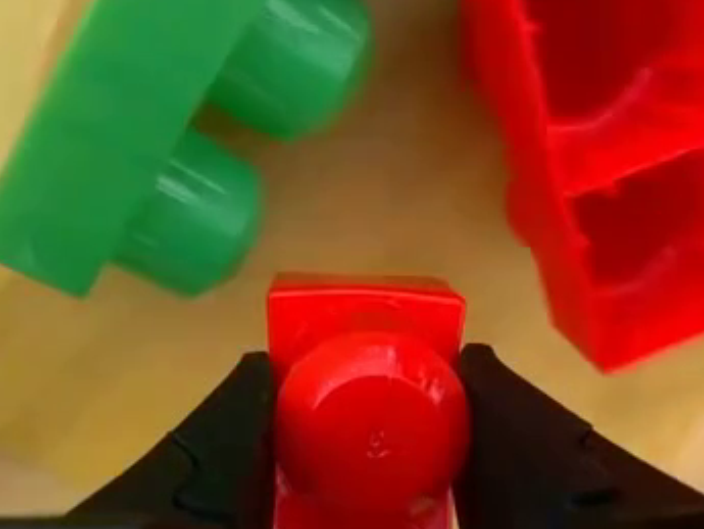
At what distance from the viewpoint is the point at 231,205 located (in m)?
0.103

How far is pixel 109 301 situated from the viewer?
0.424 feet

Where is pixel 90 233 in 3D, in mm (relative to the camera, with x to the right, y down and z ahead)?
(-38, -4, 94)

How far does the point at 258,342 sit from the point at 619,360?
0.227 feet

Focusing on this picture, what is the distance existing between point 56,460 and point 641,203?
127mm

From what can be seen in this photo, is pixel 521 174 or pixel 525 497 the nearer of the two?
pixel 525 497

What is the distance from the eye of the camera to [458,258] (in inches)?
5.49

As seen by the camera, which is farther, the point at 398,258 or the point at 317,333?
the point at 398,258

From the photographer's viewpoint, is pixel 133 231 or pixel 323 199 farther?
pixel 323 199

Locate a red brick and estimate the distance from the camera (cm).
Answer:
(362, 423), 8.2 cm

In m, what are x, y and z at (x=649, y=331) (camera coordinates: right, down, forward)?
(0.046, 0.010, 0.107)

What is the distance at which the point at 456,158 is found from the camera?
132 millimetres

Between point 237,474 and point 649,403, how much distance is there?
12.7 cm

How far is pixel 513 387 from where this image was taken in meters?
0.091

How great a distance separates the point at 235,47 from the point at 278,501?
2.48 inches

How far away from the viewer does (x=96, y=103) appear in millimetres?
88

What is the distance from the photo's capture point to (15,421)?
0.444 ft

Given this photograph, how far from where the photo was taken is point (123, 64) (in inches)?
3.42
